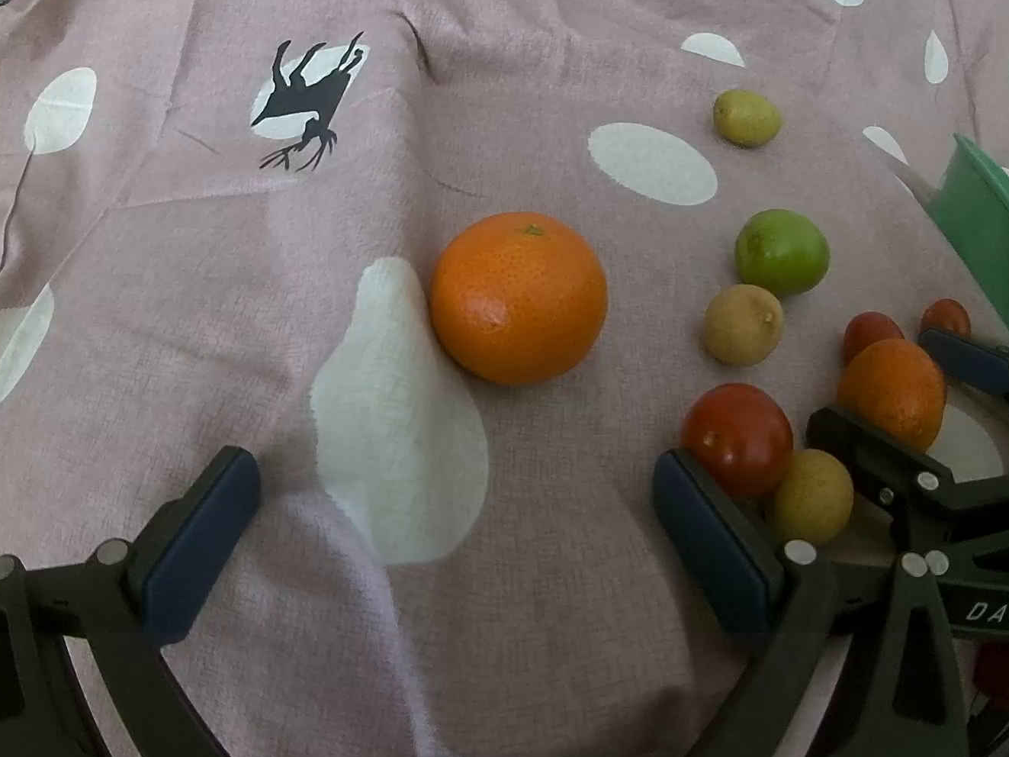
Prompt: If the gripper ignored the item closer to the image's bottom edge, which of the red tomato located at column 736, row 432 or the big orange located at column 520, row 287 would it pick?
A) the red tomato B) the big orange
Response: B

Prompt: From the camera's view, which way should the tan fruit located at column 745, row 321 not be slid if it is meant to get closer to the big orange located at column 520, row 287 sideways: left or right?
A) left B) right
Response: B

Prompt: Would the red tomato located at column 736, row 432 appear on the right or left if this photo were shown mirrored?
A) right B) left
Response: B

